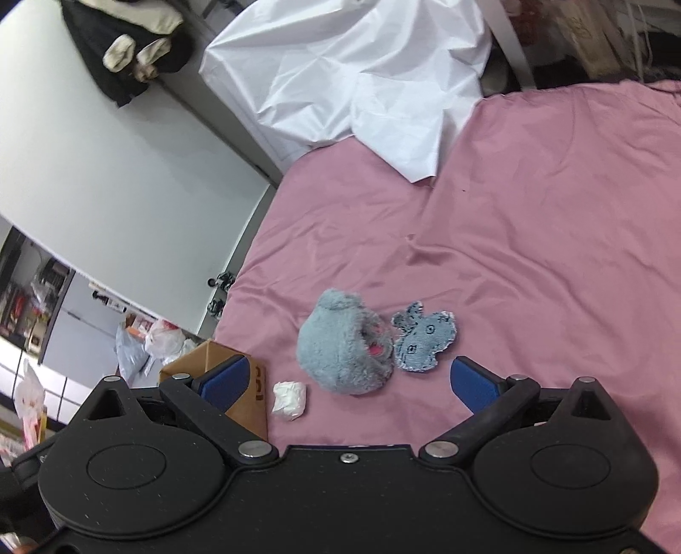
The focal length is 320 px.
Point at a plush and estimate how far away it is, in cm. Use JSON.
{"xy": [341, 345], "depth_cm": 26.2}
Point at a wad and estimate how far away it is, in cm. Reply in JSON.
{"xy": [290, 399], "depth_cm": 32.5}
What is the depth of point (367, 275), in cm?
37.2
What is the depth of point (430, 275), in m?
0.319
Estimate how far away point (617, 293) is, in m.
0.189
